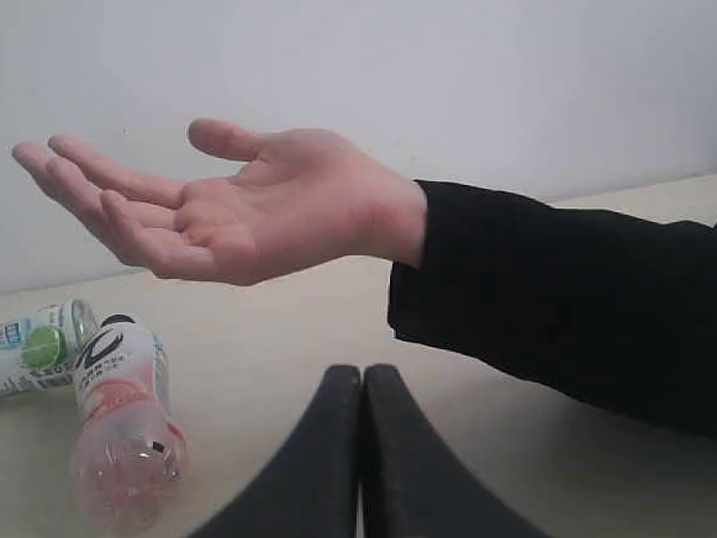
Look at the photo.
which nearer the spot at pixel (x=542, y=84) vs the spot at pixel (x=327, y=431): the spot at pixel (x=327, y=431)
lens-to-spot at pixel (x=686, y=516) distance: 33.4 centimetres
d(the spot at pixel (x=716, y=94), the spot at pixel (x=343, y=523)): 72.3 centimetres
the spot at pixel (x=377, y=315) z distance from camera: 54.7 centimetres
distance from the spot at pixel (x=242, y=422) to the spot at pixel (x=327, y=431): 37.6 centimetres
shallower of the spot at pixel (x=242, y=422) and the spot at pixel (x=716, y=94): the spot at pixel (x=242, y=422)
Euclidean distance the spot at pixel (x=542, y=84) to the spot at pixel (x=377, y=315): 29.8 centimetres
